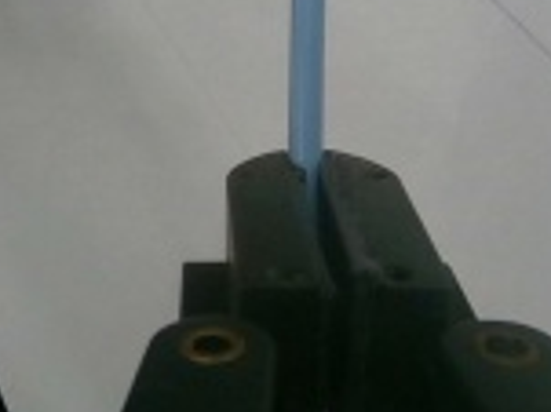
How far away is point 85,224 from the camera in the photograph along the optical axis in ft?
0.865

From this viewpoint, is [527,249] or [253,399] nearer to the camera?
[253,399]

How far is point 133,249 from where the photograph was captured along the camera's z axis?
0.839 feet

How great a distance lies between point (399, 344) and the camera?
3.12 inches

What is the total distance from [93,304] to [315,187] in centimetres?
15.6

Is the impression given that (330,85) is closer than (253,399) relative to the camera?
No

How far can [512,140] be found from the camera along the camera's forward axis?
0.768 ft

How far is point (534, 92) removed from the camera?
0.237 m

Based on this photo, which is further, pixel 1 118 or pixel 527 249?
pixel 1 118

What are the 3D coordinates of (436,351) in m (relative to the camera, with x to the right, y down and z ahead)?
(0.015, 0.014, 0.075)

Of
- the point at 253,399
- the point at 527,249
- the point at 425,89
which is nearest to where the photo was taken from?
the point at 253,399

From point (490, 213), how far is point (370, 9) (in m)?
0.080

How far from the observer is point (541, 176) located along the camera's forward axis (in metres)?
0.228

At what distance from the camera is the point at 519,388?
68 mm

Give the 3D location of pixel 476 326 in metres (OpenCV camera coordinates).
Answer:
(0.019, 0.011, 0.077)

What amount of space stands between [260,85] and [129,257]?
7.1 cm

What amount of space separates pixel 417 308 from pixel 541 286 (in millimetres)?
151

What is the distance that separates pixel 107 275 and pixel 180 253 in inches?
1.01

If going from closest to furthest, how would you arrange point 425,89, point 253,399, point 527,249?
1. point 253,399
2. point 527,249
3. point 425,89

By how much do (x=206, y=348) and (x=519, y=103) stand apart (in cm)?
18.6

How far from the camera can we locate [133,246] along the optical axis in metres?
0.256

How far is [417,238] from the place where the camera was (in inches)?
3.51

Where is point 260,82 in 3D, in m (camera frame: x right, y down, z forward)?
(-0.005, -0.041, 0.264)
